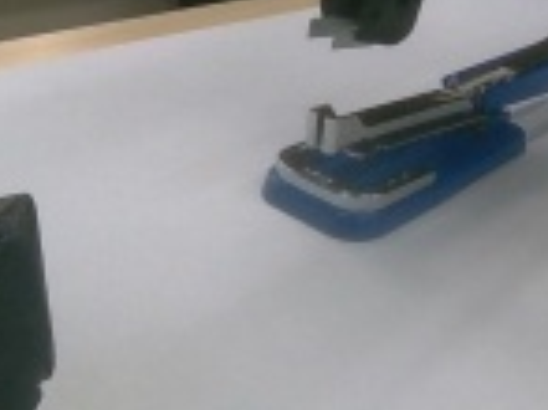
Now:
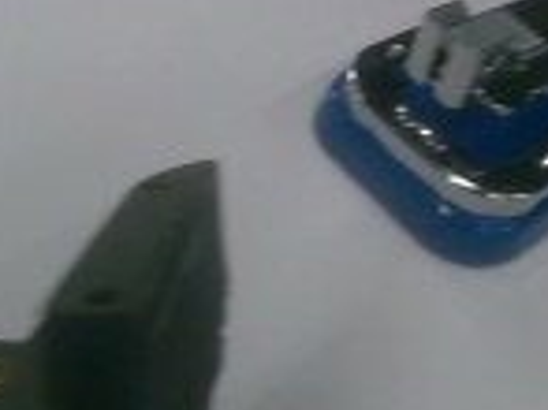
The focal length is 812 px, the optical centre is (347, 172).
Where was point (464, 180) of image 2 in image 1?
[345, 195]
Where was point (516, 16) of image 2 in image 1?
[363, 115]
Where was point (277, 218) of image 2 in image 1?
[247, 231]
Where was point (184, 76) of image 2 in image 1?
[185, 181]
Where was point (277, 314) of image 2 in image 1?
[252, 266]
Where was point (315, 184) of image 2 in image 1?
[266, 217]
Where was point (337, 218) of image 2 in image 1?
[280, 229]
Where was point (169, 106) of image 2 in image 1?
[179, 193]
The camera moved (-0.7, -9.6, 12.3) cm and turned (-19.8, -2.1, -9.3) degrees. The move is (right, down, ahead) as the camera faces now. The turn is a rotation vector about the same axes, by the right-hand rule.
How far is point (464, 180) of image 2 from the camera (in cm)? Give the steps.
Match in image 1: (345, 195)
Lens distortion: small
Without the rotation = (345, 195) rotated by (19.8, 2.1, 9.3) degrees = (395, -92)
Shift in y = -92 - 180 = -272 px
Pixels from centre = -92 - 172 = -264 px
Depth = (focal length · move down - pixels from centre · move ahead) / shift = (812 · (-9.6) - (-264) · 12.3) / (-272) = (-7795.2 - (-3247.2)) / (-272) = -4548 / (-272) = 16.7 cm
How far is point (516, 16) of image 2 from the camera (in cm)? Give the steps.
Match in image 1: (363, 115)
Lens distortion: small
Without the rotation = (363, 115) rotated by (19.8, 2.1, 9.3) degrees = (430, -179)
Shift in y = -179 - 16 = -195 px
Pixels from centre = -179 - 172 = -351 px
Depth = (focal length · move down - pixels from centre · move ahead) / shift = (812 · (-9.6) - (-351) · 12.3) / (-195) = (-7795.2 - (-4317.3)) / (-195) = -3477.9 / (-195) = 17.8 cm
